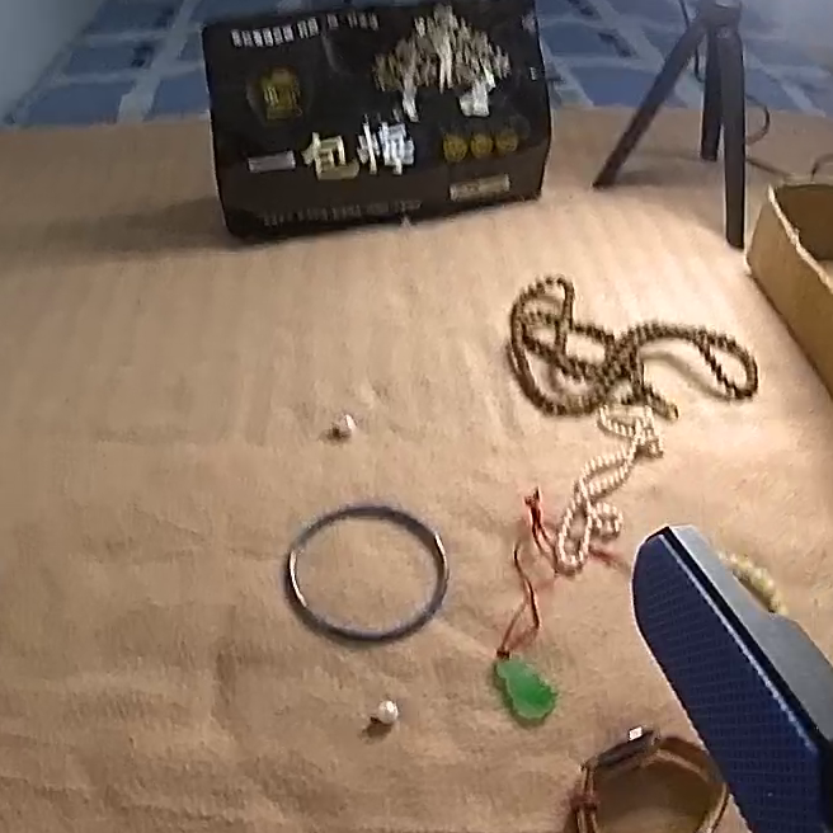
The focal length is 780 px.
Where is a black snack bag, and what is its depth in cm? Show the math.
Location: (339, 112)
Edge pixels: (366, 7), (393, 219)
Size in the image = √((393 - 366)² + (219 - 7)²) = 214 px
Real size ≈ 14.6 cm
Depth = focal length × real size / size in the image = 780 × 14.6 / 214 = 53.2 cm
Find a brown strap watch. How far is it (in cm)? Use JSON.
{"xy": [643, 748], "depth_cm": 23.1}
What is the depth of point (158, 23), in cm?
102.1
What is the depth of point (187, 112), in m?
0.744
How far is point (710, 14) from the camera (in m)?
0.475
